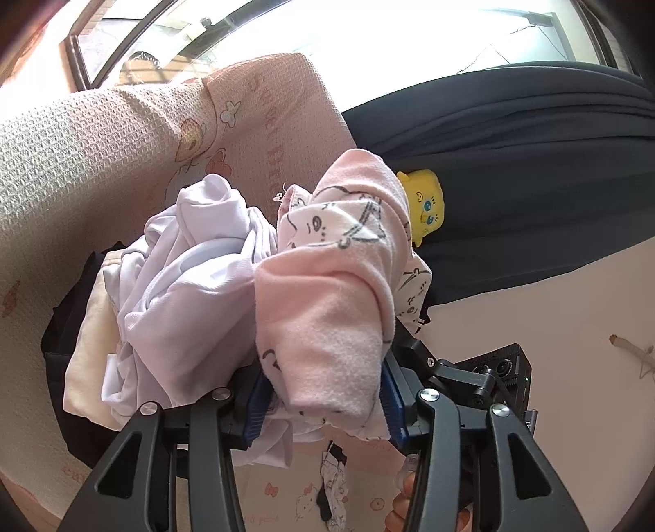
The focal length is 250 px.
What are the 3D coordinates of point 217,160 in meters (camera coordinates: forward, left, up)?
(0.373, 0.185, 0.198)

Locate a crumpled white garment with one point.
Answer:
[193, 262]

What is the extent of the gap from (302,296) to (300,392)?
28 mm

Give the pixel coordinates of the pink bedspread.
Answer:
(82,172)

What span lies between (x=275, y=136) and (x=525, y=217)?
621 millimetres

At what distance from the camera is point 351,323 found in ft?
0.243

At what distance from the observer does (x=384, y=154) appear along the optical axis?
1.584ft

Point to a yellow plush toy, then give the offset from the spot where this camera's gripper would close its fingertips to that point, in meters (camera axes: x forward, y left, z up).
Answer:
(426, 205), offset (0.377, -0.222, 0.189)

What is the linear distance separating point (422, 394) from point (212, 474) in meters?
0.068

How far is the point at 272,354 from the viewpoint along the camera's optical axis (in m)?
0.075

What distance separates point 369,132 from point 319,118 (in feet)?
0.385

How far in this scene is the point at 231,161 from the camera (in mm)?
384

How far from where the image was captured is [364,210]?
0.284ft

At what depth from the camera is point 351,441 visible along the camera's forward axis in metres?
0.906

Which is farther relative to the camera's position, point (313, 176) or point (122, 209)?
point (313, 176)

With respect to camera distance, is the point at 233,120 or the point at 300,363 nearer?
the point at 300,363

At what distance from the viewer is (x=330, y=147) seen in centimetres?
42.5

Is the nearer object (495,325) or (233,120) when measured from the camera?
(233,120)

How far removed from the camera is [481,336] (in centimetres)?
67.5

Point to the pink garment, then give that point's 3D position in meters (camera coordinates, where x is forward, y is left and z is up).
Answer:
(328, 295), at (0.073, -0.001, -0.006)

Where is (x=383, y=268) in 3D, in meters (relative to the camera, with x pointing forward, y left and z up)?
(0.081, -0.019, 0.002)
